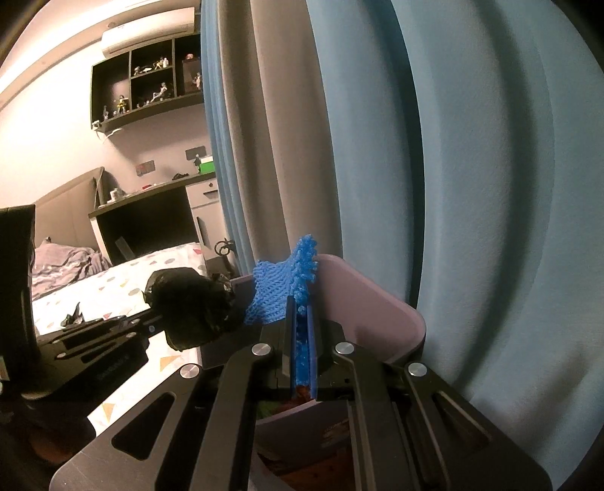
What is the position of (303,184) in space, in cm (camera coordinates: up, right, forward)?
(10.0, 0.5, 35.9)

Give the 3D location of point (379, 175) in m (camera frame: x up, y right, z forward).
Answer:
(0.075, 0.082, 0.226)

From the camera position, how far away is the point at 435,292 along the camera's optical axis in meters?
0.180

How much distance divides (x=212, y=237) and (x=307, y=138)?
4.142ft

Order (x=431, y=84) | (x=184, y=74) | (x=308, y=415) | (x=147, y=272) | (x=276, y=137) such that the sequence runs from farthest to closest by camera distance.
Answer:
(x=184, y=74) → (x=147, y=272) → (x=276, y=137) → (x=308, y=415) → (x=431, y=84)

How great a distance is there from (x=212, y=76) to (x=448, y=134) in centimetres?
105.3

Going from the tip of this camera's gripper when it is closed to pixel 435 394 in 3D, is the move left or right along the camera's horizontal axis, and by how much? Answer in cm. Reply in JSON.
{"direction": "right", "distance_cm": 4.2}

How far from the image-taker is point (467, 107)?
0.335ft

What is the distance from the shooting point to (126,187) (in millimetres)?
1510

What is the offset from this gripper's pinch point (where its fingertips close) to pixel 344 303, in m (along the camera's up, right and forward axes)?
(-0.052, 0.068, 0.228)

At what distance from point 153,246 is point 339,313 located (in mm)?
1626

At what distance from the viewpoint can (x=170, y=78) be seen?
1.215 metres

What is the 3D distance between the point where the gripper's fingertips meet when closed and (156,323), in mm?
106

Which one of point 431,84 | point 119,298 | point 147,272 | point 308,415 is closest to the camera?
point 431,84

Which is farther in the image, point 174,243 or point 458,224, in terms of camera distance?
point 174,243

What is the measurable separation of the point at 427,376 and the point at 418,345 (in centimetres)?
15.8

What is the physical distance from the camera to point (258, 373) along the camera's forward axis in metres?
0.072

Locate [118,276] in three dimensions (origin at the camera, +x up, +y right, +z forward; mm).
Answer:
(-80, -503, 495)

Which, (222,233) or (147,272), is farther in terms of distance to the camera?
(222,233)

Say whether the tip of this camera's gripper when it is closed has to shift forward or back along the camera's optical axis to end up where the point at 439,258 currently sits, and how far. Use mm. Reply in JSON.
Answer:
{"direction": "forward", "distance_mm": 40}

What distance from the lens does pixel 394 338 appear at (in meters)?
0.252

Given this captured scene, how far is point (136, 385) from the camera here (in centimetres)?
20.1

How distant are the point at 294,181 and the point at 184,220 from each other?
134.3cm

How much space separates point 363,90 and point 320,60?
91mm

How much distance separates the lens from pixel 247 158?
1.404ft

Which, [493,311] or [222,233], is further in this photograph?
[222,233]

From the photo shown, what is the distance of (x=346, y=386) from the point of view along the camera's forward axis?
0.066 metres
